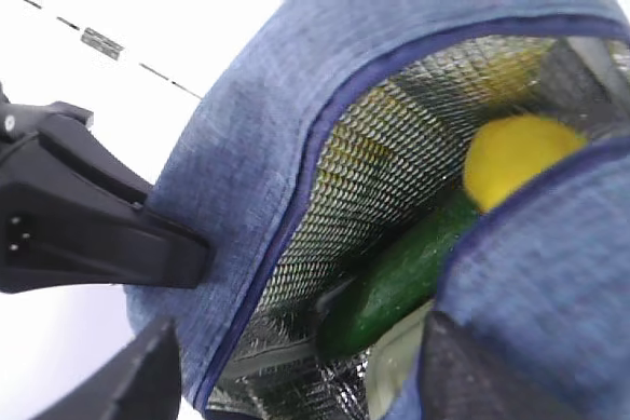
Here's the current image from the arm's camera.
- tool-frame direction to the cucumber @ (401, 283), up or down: down
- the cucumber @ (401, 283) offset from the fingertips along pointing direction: 13.0 cm
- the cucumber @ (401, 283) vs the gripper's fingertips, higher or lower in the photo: higher
